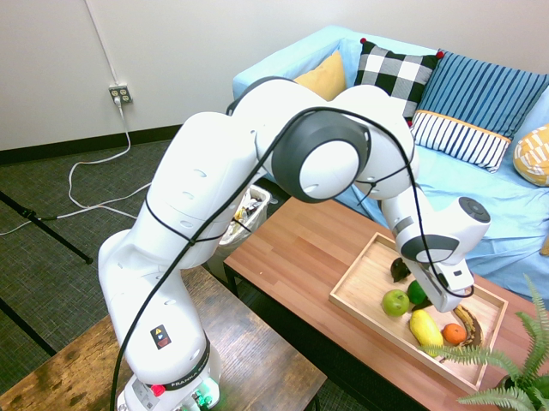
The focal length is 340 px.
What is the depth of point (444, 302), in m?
0.738
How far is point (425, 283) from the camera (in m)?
0.800
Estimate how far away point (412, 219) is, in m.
0.668
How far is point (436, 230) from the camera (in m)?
0.644
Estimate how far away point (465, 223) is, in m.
0.639
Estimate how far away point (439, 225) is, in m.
0.646
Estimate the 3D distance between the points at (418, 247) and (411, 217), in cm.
6.3
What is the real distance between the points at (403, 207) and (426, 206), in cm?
4.8
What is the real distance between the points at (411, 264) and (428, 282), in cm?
6.5
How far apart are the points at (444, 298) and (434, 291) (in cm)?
3.7
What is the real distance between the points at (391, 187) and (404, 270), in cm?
46.3
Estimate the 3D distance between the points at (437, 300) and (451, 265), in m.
0.095
